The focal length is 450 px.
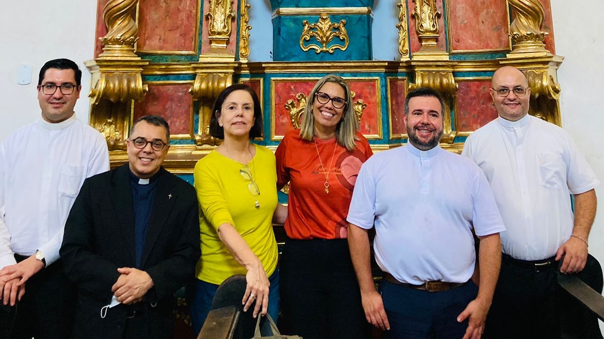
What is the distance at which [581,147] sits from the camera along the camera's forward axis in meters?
2.99

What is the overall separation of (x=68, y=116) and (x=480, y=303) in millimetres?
1878

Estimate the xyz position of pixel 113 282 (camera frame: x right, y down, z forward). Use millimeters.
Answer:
(-657, 394, 1561)

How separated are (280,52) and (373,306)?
2.15 m

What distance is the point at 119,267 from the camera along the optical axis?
162 centimetres

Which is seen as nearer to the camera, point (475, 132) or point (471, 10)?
point (475, 132)

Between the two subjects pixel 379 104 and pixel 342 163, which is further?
pixel 379 104

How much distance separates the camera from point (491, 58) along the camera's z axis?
3.16 m

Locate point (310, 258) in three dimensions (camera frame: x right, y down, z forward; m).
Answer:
(0.03, 0.34, 1.74)

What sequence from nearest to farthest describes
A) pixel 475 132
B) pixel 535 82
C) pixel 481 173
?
pixel 481 173, pixel 475 132, pixel 535 82

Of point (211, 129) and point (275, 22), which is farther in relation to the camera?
point (275, 22)

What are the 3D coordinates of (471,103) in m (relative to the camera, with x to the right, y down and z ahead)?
(1.18, -0.46, 3.12)

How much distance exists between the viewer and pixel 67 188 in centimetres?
188

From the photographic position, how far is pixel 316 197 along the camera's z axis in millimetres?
1798

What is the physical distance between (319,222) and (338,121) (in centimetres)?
46

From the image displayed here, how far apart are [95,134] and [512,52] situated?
2.66 m

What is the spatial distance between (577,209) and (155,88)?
2621 millimetres

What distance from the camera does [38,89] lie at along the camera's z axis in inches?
77.3

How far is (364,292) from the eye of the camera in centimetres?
167

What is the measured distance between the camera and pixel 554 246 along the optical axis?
1.83 metres

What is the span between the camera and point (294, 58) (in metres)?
3.24

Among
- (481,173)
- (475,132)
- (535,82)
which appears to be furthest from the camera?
(535,82)

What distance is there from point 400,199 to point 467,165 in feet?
1.02
